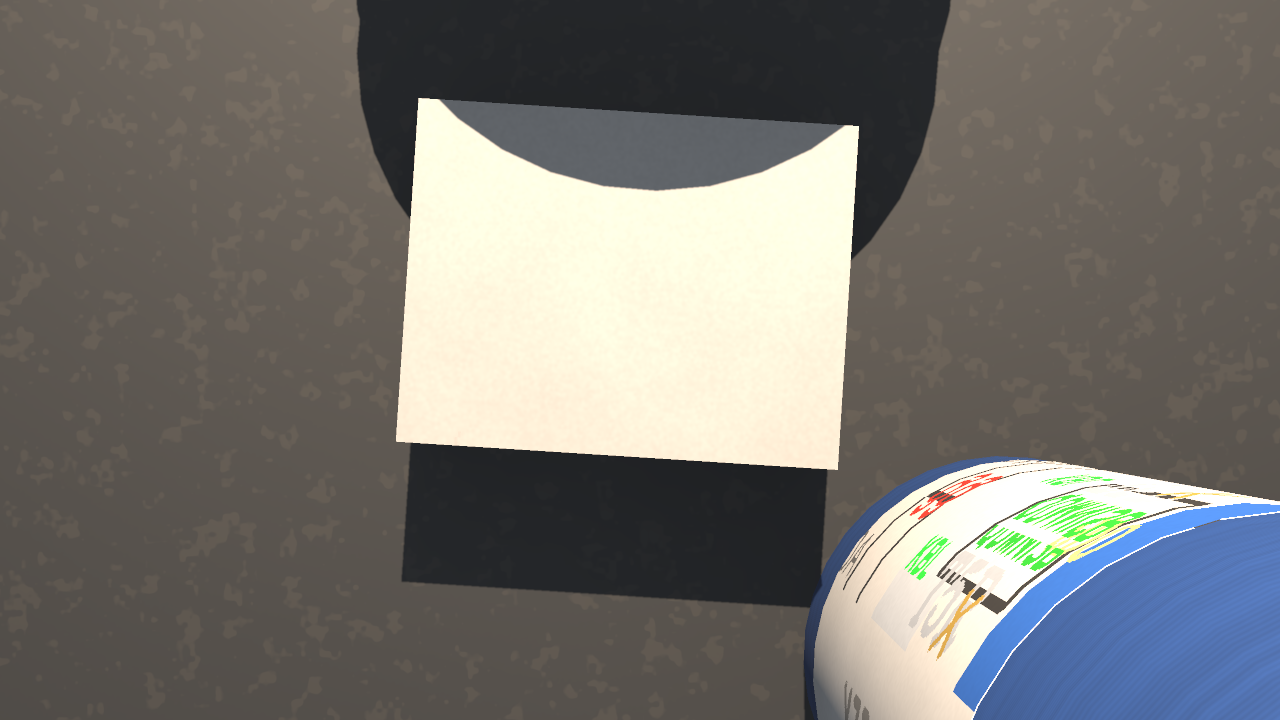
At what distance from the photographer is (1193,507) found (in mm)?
152

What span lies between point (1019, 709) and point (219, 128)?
0.554ft

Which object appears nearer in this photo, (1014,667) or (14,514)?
(1014,667)

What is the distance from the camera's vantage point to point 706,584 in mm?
255

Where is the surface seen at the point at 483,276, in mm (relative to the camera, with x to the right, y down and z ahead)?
(-21, -11, 227)

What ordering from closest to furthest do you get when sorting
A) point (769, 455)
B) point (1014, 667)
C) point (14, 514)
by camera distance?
point (1014, 667), point (769, 455), point (14, 514)

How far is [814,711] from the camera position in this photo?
246 millimetres

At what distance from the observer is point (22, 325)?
25.6cm

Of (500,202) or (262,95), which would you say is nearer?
(500,202)

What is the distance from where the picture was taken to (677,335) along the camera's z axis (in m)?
0.227

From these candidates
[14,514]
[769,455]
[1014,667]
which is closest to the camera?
[1014,667]

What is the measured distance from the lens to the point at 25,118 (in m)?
0.256

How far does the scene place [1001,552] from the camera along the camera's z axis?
0.170m

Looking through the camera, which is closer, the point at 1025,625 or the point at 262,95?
the point at 1025,625

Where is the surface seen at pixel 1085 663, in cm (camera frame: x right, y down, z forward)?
(3.3, 2.2, 12.4)

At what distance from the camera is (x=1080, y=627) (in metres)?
0.131

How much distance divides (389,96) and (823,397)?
0.083m

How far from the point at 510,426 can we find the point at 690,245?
35 mm

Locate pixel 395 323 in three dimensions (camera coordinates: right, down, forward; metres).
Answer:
(-0.037, -0.006, 0.256)

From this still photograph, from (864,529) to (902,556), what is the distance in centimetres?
3.7

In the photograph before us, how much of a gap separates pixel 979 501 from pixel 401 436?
0.077 meters

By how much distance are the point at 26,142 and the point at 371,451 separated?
71mm

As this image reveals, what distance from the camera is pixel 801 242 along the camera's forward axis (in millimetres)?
228
